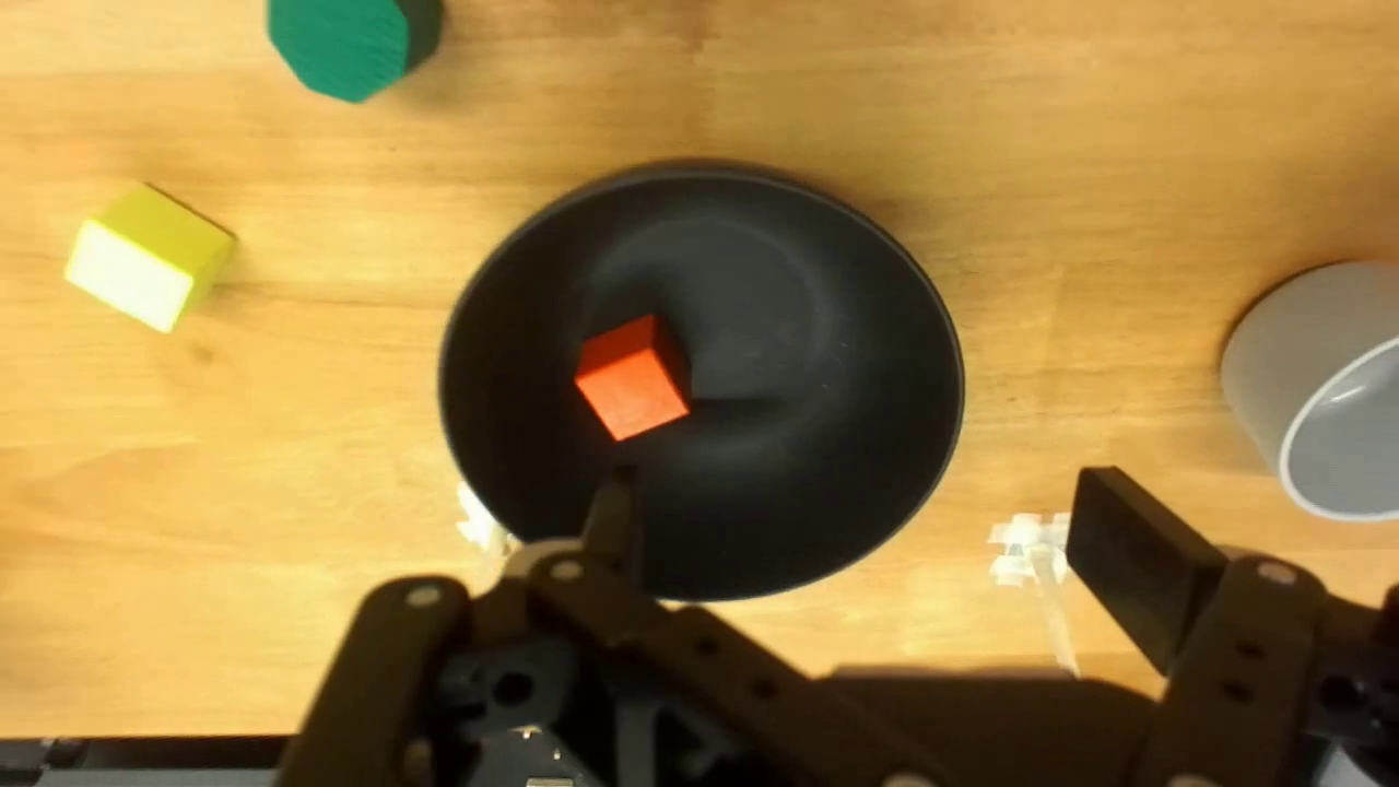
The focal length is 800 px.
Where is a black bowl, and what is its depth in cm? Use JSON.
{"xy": [797, 329], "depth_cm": 31.1}
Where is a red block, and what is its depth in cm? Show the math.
Position in the image: (633, 385)
Opposite edges: (607, 332), (646, 430)
Apparent size = √((646 - 607)² + (430 - 332)²) = 105 px
Physical size ≈ 4.0 cm
Distance from the camera = focal length × physical size / apparent size = 800 × 4.0 / 105 = 30.5 cm
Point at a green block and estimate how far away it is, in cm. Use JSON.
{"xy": [347, 44], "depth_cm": 22.1}
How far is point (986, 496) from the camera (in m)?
0.367
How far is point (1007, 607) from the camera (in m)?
0.410
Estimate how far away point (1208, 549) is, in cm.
12.6
